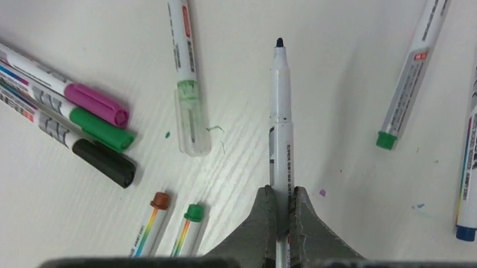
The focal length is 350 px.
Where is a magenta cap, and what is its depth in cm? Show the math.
Location: (83, 96)
Edges: (66, 86), (127, 120)
Span in the image = √((127 − 66)² + (120 − 86)²) = 70 px
Actual span ≈ 4.3 cm
Depth = focal length × actual span / span in the image = 350 × 4.3 / 70 = 21.5 cm
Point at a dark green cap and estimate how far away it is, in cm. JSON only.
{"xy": [386, 142], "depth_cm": 18.3}
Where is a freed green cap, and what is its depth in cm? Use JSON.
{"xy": [106, 134], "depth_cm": 20.6}
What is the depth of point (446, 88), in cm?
18.4
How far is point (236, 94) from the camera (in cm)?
20.3
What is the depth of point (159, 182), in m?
0.210
